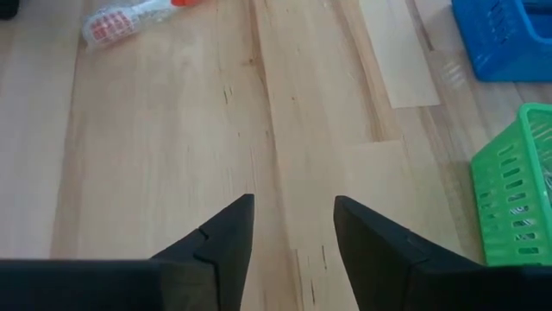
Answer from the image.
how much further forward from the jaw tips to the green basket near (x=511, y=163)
Around 4.9 centimetres.

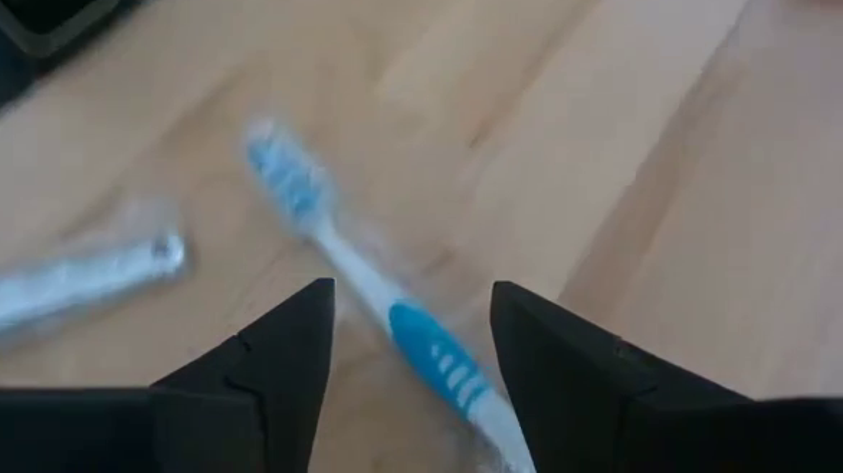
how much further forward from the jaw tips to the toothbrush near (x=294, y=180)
Around 5.2 centimetres.

